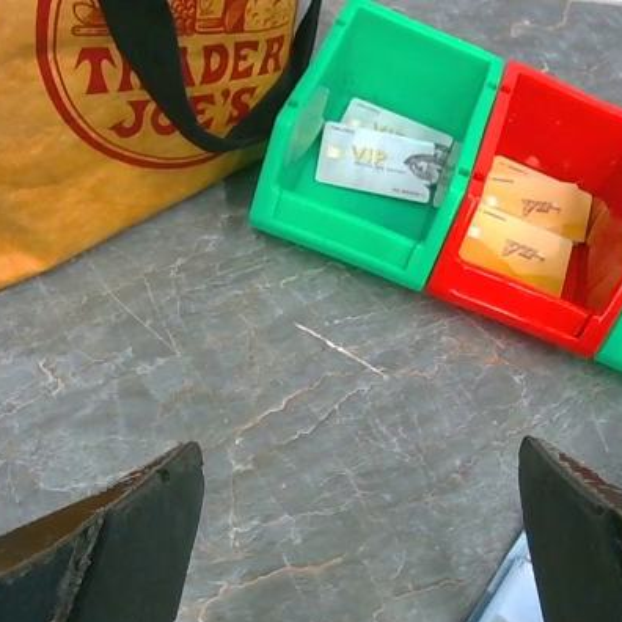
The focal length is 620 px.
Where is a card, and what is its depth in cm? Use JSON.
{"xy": [366, 160], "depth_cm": 45.9}
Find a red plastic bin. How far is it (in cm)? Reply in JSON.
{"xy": [548, 126], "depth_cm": 46.0}
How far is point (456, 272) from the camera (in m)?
0.39
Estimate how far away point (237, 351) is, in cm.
38.2
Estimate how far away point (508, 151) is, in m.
0.49
